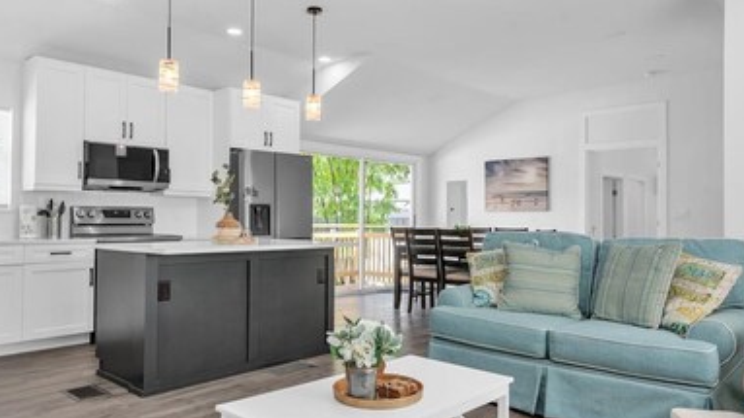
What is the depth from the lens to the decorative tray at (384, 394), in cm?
206.8
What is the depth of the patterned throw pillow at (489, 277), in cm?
370.5
